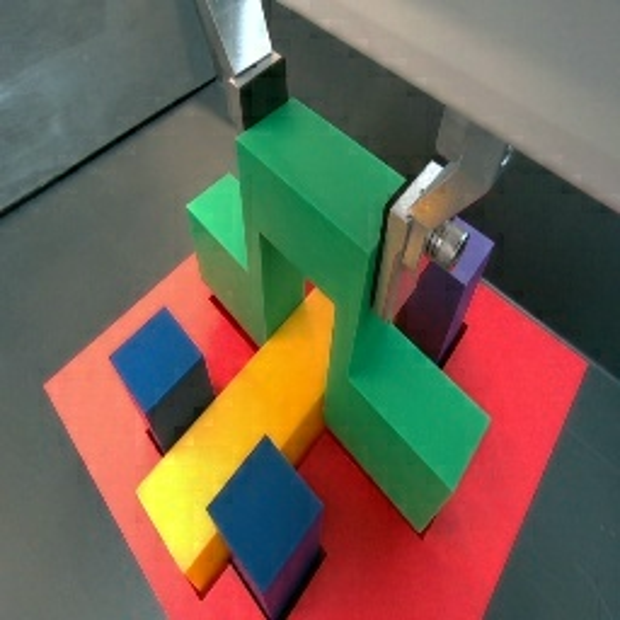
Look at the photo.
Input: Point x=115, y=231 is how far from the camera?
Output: 0.353 m
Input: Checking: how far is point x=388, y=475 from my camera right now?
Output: 0.169 m
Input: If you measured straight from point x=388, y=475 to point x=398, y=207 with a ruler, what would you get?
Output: 0.100 m
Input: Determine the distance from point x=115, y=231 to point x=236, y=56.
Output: 0.268 m
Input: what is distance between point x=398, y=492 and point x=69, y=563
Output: 0.198 m
